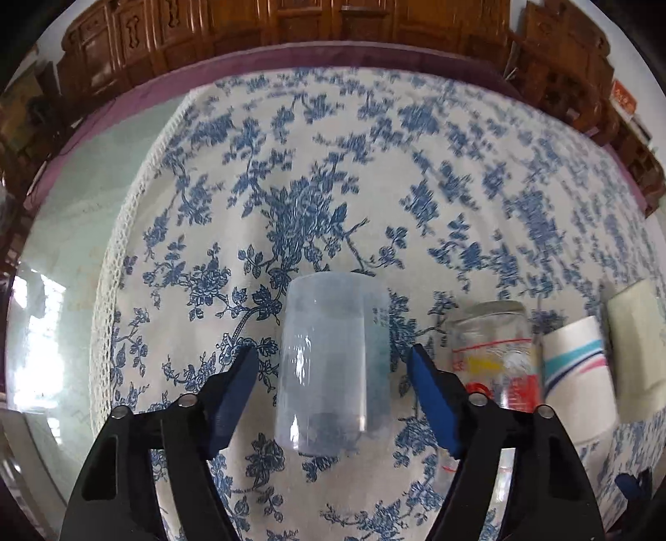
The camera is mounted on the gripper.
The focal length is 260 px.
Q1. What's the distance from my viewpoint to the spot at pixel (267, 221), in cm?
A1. Its depth is about 18.6 cm.

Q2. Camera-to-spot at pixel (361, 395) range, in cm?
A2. Somewhere near 10.3 cm.

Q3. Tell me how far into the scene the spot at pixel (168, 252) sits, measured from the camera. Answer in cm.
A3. It's about 17.8 cm away.

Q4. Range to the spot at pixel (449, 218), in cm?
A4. Its depth is about 18.8 cm.

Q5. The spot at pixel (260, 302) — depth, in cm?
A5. The depth is 16.4 cm.

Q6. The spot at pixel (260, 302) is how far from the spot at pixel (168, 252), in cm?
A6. Looks like 9.6 cm.

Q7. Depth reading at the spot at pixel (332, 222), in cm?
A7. Approximately 18.6 cm.

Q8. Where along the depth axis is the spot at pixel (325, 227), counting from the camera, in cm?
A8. About 18.4 cm from the camera.

